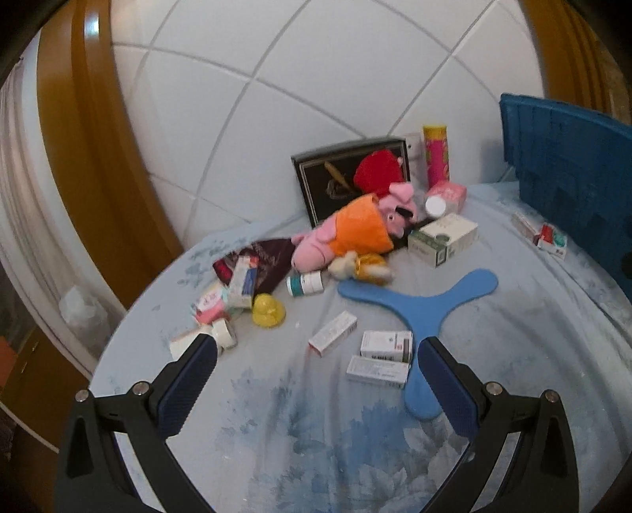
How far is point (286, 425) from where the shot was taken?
23.4 cm

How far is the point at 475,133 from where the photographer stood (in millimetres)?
560

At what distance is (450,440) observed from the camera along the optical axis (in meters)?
0.17

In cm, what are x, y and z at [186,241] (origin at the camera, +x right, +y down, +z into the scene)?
(-47.9, -9.5, 81.4)

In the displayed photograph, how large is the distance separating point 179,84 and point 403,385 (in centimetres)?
89.0

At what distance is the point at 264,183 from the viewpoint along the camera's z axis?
0.70 metres

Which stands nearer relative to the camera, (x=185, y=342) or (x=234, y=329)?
(x=185, y=342)

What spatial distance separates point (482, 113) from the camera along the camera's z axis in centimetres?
51.5

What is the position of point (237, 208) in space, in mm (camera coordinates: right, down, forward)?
(-251, -191, 743)

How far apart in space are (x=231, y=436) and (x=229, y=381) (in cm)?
8.6

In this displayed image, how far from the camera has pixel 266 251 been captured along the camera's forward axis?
54.0 centimetres

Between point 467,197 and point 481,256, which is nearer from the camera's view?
point 481,256

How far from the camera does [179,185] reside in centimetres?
68.8

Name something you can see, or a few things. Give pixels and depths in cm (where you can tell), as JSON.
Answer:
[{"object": "white-green box", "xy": [442, 238], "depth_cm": 38.9}, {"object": "yellow duck", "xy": [268, 311], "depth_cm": 35.4}, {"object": "black framed box", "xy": [336, 182], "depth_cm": 53.5}, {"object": "red plush", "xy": [377, 169], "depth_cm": 46.9}, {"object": "blue bin", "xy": [572, 189]}, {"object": "blue three-armed boomerang", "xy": [425, 311], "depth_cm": 30.7}]

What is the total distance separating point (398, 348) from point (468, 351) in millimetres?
97

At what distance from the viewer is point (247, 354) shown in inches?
13.14

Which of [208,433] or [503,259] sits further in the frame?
[503,259]

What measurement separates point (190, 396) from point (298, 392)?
21.9 centimetres
